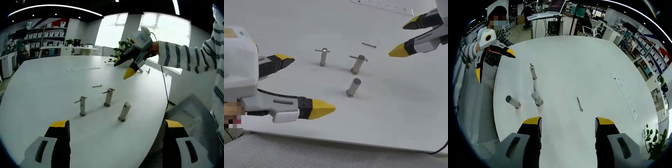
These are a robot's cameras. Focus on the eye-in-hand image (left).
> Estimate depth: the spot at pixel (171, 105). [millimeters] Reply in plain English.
In this image, the depth of the spot at pixel (171, 105) is roughly 1882 mm.
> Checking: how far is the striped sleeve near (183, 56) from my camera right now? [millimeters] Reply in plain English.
The striped sleeve near (183, 56) lies at roughly 203 mm from the camera.
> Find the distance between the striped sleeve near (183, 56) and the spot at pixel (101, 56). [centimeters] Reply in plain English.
The estimated distance from the spot at pixel (101, 56) to the striped sleeve near (183, 56) is 123.9 cm.
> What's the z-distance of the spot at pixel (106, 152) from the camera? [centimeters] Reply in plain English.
The spot at pixel (106, 152) has a depth from the camera of 13.3 cm.
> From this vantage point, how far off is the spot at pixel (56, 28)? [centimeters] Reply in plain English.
Along the camera's viewing axis, the spot at pixel (56, 28) is 302.7 cm out.
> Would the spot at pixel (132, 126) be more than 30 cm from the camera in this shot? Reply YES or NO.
NO
